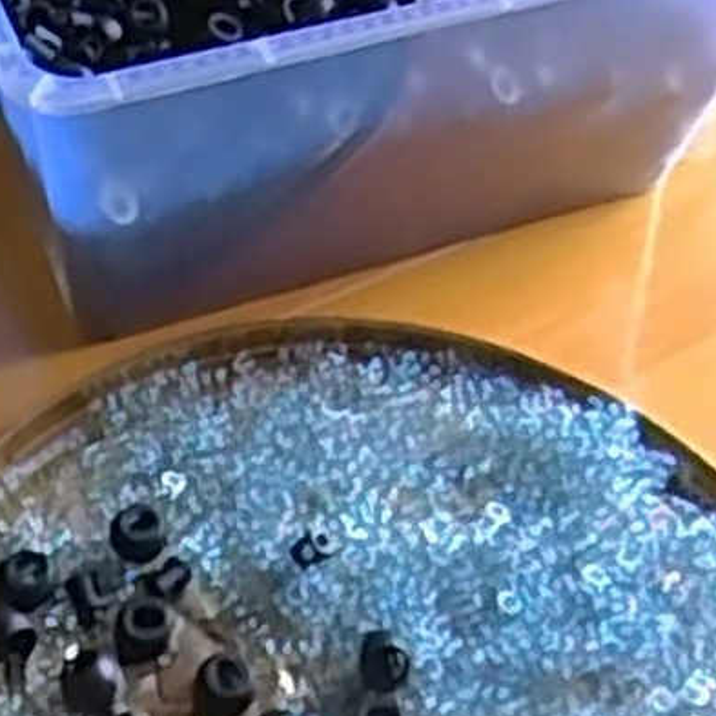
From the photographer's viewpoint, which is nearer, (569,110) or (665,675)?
(665,675)

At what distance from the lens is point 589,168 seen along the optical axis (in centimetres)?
55.0

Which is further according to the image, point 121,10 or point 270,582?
point 121,10

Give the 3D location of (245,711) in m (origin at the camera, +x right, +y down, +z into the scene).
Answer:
(-0.033, 0.101, 0.431)

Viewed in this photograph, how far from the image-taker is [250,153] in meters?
0.464

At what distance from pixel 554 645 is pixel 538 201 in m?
0.180

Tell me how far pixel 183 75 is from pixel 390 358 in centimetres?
15.3

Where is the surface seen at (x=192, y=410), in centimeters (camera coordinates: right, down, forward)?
(-5.5, 1.7, 48.5)

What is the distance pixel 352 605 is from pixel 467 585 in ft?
0.117

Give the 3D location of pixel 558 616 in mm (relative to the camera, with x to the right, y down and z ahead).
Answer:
(59, 77, 452)

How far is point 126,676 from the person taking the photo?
0.432m

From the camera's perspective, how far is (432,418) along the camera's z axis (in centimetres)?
49.5

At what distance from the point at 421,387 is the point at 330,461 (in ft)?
0.151

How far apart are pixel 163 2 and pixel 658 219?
0.236 meters

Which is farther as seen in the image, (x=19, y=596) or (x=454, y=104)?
(x=454, y=104)

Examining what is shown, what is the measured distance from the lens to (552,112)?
1.665ft

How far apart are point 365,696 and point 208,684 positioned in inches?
1.78

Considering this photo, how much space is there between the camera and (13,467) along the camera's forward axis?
472 mm

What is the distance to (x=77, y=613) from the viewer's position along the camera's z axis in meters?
0.440

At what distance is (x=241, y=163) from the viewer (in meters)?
0.465

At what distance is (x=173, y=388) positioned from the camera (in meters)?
0.495
